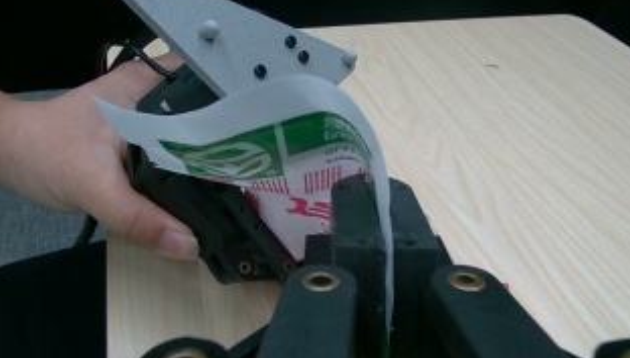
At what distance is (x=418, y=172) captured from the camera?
13.09 inches

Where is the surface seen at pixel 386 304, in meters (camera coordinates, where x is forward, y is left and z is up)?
(0.081, -0.013, -0.023)

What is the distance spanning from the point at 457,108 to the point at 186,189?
29.1 cm

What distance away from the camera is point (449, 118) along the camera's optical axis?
38.9 cm

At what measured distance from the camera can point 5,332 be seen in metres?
0.319

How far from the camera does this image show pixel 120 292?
24.4cm

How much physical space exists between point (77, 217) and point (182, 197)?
993mm

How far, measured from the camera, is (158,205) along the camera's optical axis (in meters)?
0.196

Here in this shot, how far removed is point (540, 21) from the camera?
56.7cm

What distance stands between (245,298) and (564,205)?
0.790 feet

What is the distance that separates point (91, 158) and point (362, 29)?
1.237ft

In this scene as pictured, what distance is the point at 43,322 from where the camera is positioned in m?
0.327

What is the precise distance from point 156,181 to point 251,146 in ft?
0.287

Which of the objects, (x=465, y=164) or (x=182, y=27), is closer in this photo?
(x=182, y=27)

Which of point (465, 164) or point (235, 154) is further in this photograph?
point (465, 164)

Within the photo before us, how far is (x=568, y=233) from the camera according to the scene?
0.984 ft

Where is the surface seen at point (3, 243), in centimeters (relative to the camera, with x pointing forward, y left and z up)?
(97.9, 68.6, -14.3)

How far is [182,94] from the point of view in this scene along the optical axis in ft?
0.587

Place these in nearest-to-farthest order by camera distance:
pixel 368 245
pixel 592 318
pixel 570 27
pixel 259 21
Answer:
1. pixel 368 245
2. pixel 259 21
3. pixel 592 318
4. pixel 570 27

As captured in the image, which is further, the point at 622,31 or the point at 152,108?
the point at 622,31

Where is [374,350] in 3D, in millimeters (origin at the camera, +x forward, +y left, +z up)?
(82, -11, -32)

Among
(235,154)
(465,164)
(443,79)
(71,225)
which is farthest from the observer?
(71,225)

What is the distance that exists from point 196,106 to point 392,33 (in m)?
0.379
